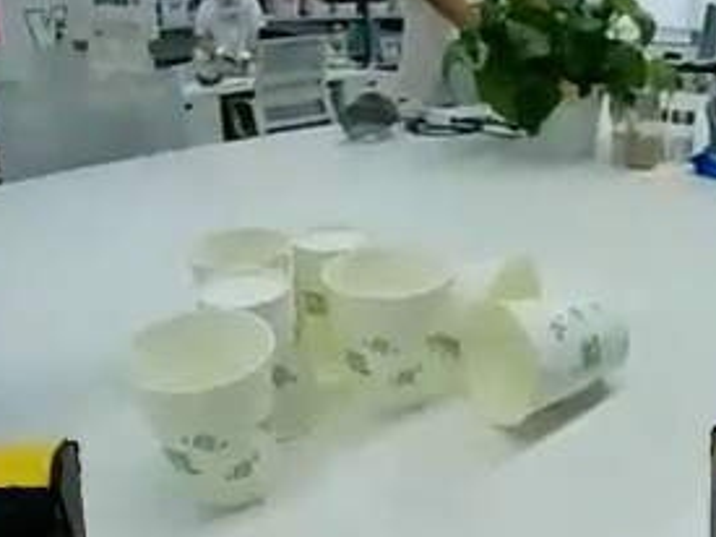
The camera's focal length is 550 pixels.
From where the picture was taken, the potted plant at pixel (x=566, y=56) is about 75.7 centimeters away.
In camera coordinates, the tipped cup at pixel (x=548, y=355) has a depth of 27.5 centimeters.
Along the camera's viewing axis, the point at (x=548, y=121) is 85.3 centimeters out.
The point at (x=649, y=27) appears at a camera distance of 70.8 centimeters.
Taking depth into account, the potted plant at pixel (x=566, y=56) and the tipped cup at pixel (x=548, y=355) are 64.5 centimeters apart.
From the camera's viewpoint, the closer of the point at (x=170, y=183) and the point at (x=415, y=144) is the point at (x=170, y=183).
